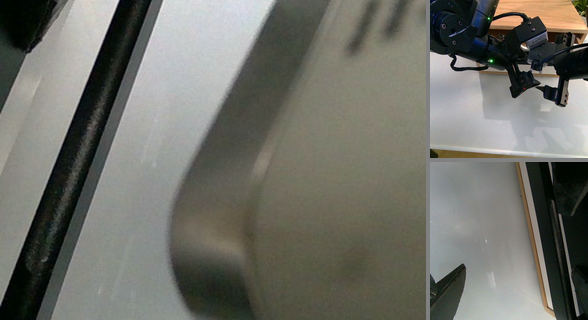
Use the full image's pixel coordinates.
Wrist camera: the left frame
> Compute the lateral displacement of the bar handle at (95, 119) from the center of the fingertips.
1.9 centimeters to the left
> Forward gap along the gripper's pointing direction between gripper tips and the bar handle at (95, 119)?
approximately 0.7 centimeters
